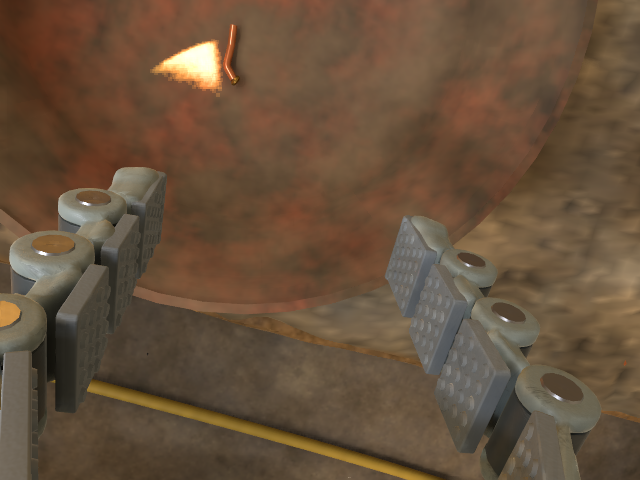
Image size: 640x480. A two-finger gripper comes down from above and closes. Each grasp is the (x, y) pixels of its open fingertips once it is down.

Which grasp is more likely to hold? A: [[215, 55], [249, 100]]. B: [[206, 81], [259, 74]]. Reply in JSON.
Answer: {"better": "B", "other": "slips"}

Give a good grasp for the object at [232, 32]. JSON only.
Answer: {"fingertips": [[224, 5], [240, 105]]}

